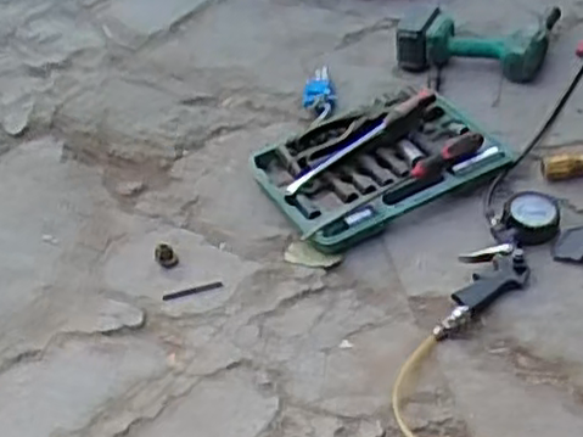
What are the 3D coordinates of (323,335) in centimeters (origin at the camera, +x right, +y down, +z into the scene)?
(3.9, 14.1, 99.3)

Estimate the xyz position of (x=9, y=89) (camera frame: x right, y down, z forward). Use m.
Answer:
(-0.510, -0.232, 1.587)

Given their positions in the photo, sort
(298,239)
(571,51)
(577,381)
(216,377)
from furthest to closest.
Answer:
(571,51) → (298,239) → (216,377) → (577,381)

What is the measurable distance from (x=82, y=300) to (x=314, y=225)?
32.1 centimetres

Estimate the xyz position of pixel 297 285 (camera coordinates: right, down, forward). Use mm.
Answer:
(9, 87, 1073)

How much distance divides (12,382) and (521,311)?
0.614m

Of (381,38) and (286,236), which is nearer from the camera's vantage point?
(286,236)

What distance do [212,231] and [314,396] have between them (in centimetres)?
34.8

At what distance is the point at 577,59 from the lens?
1394 mm

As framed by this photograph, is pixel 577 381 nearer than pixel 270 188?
Yes

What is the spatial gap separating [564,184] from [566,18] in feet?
1.642

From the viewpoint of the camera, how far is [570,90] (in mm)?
1323

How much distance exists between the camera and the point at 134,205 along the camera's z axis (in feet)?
4.186

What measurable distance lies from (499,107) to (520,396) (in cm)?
56.6

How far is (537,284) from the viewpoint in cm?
99.6

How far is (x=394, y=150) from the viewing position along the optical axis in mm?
1201

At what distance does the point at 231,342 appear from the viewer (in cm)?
100.7

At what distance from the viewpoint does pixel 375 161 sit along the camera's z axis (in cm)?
119.0

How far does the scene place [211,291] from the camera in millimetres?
1088

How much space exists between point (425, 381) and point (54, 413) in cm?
42.8

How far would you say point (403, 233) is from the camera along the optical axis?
110.0 cm

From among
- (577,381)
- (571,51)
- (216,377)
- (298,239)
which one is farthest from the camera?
(571,51)

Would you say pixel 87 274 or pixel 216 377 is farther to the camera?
pixel 87 274
